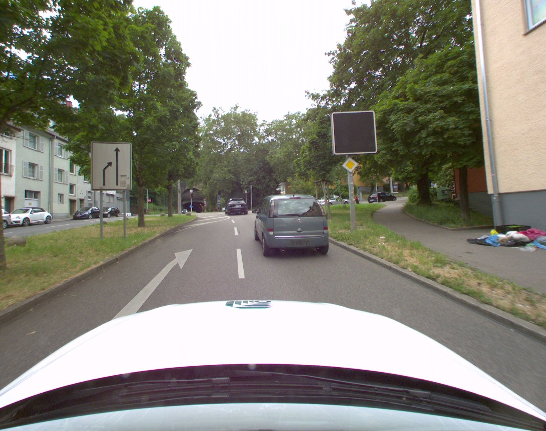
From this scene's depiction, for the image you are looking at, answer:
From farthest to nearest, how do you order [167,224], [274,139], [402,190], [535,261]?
1. [402,190]
2. [274,139]
3. [167,224]
4. [535,261]

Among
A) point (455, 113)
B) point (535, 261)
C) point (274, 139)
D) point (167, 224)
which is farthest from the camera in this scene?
point (274, 139)

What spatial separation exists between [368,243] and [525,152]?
4609 mm

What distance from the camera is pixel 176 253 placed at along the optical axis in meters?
7.62

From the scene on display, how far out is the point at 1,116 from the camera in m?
5.03

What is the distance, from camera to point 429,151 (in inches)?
395

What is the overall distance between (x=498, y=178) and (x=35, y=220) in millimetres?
28538

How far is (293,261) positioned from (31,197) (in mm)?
31812

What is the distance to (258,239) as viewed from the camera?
926cm

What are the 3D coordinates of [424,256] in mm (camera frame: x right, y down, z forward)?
(3243, 844, 6534)

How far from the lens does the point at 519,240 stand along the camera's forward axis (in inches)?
289

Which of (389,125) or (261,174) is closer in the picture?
(389,125)

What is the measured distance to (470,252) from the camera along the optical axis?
22.9ft

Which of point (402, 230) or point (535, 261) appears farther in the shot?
point (402, 230)

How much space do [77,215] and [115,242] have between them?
1037 inches

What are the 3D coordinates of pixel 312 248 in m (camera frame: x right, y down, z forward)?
(0.85, 0.72, 6.59)

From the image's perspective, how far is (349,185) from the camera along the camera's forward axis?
188ft

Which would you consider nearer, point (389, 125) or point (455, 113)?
point (455, 113)

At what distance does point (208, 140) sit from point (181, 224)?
120 feet

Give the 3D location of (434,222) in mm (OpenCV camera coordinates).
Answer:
(6207, 215, 11649)

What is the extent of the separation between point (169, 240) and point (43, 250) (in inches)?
145

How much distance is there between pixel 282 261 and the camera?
6.70 metres

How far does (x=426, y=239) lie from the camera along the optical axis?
8817 mm
